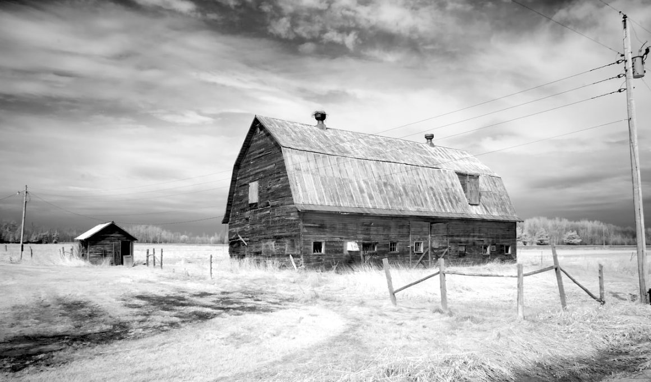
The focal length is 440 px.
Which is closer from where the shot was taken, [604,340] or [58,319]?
[604,340]

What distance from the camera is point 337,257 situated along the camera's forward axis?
74.3ft

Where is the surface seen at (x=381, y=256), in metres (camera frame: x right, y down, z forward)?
(3.12, 3.62, 24.36)

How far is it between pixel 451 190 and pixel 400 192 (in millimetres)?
4938

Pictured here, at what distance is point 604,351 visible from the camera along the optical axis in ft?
26.4

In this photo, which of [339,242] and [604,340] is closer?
[604,340]

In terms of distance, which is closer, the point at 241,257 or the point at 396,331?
the point at 396,331

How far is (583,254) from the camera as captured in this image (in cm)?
5322

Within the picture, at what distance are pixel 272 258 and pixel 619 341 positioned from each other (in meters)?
17.1

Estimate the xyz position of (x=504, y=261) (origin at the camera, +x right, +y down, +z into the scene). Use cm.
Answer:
(1252, 493, 3080)

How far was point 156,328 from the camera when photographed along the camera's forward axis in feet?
31.3

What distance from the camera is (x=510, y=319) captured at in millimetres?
10008

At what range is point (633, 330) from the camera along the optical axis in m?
9.22

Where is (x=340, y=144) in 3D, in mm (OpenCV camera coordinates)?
(909, -2865, 26891)

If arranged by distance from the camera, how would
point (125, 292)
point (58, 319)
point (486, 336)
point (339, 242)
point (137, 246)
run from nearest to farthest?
point (486, 336) < point (58, 319) < point (125, 292) < point (339, 242) < point (137, 246)

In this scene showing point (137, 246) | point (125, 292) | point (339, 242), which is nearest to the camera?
point (125, 292)

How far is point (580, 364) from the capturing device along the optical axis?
7168 millimetres

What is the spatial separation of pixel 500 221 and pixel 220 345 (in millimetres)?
26825

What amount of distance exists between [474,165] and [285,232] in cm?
1755

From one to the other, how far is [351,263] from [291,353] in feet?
51.9

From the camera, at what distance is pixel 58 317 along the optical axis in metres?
10.6

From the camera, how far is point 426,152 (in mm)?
31656

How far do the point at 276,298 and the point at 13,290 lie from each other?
29.1 feet
